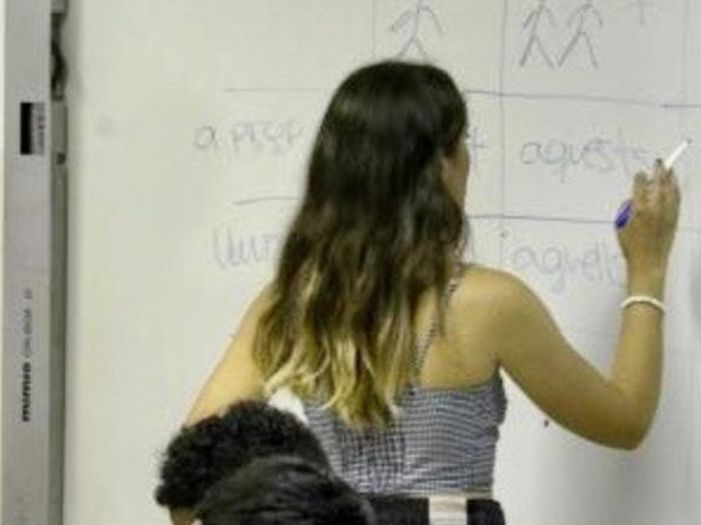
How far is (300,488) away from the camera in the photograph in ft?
13.1

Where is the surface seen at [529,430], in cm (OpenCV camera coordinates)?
(28, 26, 744)

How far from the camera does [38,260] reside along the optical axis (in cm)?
802

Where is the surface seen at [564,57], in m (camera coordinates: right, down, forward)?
(0.33, -0.32, 7.33)

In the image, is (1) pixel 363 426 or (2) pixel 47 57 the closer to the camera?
(1) pixel 363 426

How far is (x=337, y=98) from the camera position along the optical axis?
6.16 meters

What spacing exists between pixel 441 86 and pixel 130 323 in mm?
1952

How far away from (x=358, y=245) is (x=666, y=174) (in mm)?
1226

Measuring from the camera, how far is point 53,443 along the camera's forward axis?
8.11m

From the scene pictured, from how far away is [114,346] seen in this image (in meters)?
8.01

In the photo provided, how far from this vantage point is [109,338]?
8012 millimetres

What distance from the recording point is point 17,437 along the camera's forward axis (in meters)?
8.13

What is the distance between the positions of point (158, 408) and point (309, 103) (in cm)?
65

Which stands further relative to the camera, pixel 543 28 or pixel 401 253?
pixel 543 28

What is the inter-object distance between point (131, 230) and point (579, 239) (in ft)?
3.09

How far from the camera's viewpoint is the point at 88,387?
8073 millimetres

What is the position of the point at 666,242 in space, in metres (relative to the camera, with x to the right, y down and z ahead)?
(0.47, -0.03, 7.11)

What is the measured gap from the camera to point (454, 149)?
20.0ft

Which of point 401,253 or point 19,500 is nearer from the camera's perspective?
point 401,253

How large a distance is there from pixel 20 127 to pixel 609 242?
120 centimetres

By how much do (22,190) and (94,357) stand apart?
31cm
